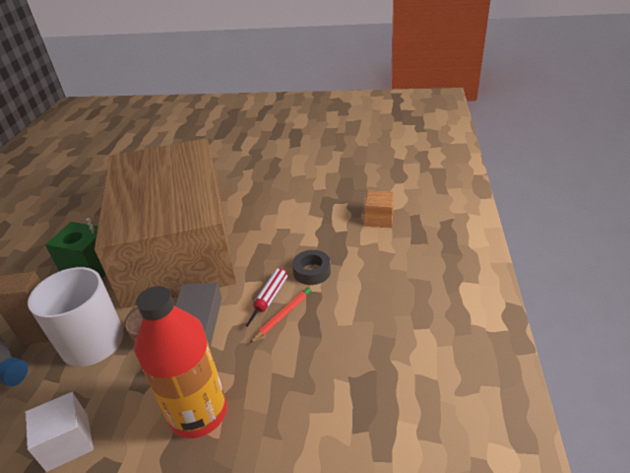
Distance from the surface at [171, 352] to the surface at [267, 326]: 0.193 m
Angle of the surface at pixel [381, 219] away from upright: 0 degrees
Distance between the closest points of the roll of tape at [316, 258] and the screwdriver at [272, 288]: 0.010 m
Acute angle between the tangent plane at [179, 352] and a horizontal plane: 61 degrees
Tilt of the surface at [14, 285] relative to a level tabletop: 0 degrees
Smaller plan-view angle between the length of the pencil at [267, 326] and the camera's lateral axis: 50 degrees
